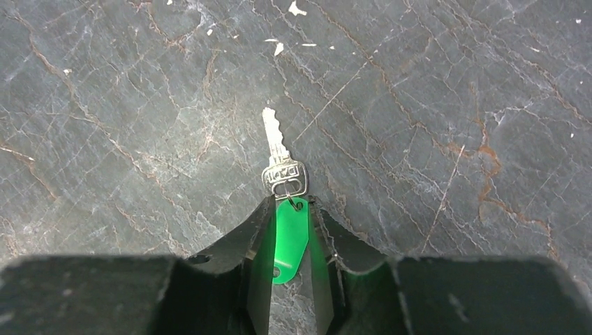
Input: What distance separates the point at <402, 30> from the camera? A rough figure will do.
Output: 17 cm
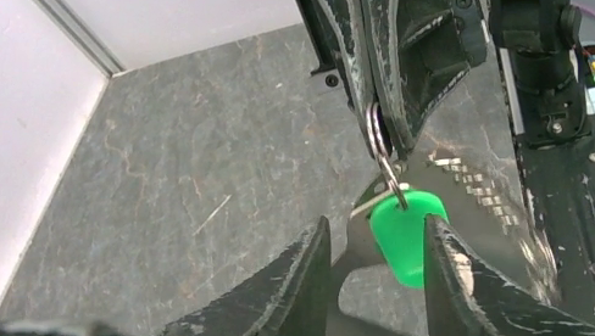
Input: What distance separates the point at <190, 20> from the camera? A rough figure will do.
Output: 98 cm
